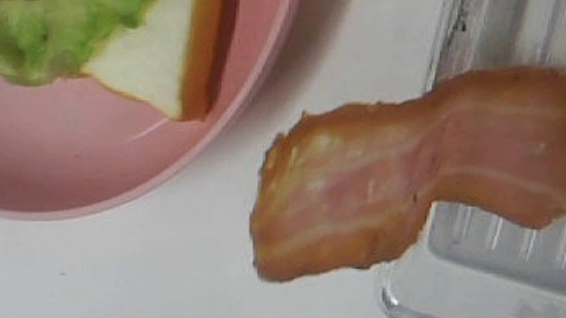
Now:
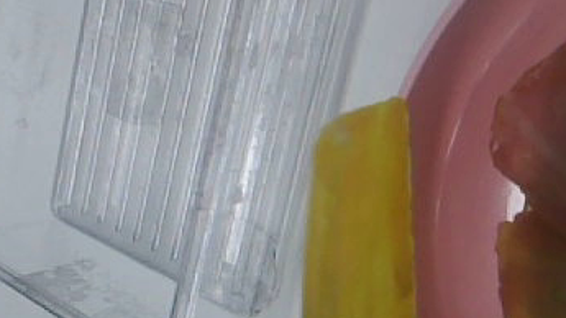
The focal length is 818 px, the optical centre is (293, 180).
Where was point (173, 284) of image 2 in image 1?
out of view
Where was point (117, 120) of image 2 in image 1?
out of view
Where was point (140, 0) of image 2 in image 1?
out of view
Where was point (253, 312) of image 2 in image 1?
out of view
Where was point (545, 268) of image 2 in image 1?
out of view
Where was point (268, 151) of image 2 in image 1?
out of view
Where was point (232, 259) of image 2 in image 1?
out of view
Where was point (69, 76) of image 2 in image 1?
out of view
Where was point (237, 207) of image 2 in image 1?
out of view
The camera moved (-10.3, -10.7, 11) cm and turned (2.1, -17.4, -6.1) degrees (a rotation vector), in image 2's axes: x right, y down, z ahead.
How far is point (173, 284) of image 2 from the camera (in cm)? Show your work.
Match in image 1: out of view, so can't triangulate
Depth ≈ 32.6 cm
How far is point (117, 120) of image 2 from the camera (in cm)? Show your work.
Match in image 1: out of view, so can't triangulate
Depth ≈ 33.9 cm
